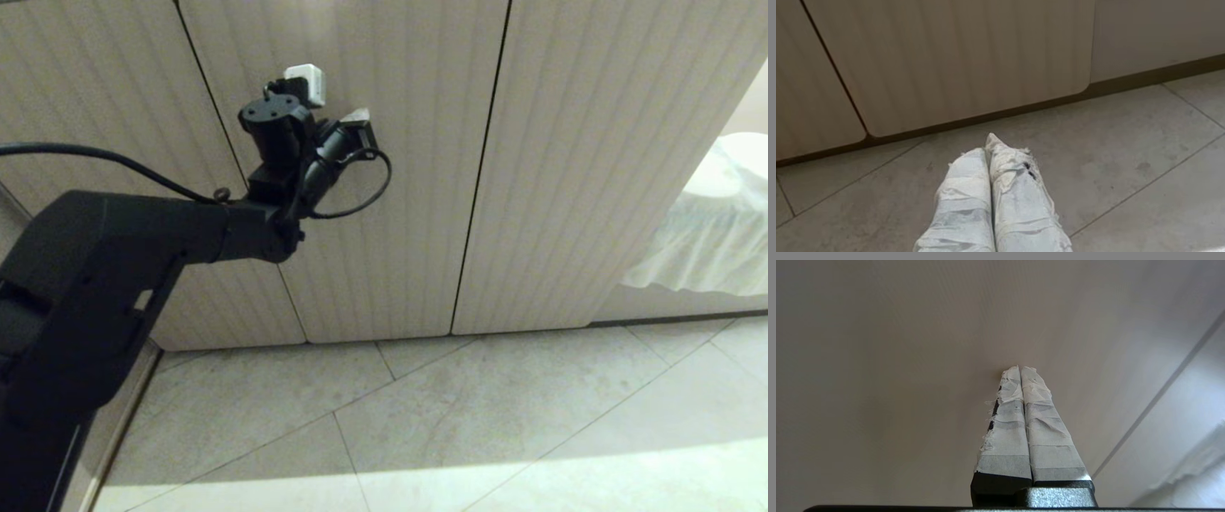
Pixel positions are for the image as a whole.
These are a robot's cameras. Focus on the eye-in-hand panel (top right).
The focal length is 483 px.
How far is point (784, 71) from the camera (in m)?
0.763
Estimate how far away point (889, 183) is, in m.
0.916
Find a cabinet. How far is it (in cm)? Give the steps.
Position in the image: (954, 6)
Opposite edges: (817, 27), (1093, 27)
Size in the image = 1093 - 817 = 276 px
True size: about 42.7 cm
Distance from the camera = focal length * true size / size in the image = 483 * 42.7 / 276 = 74.7 cm
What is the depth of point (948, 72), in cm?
80.7
